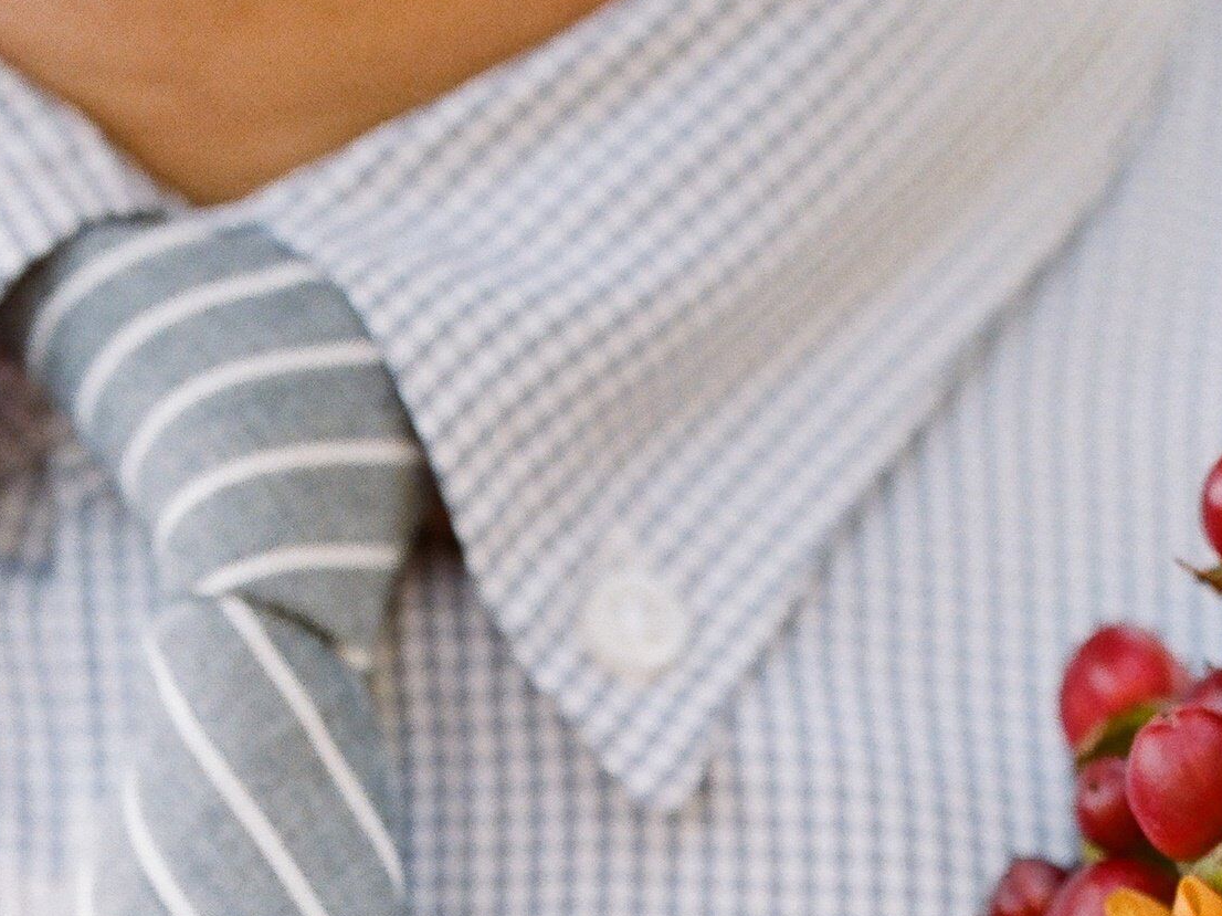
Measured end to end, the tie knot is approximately 4.4cm.
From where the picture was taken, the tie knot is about 50.3cm away.
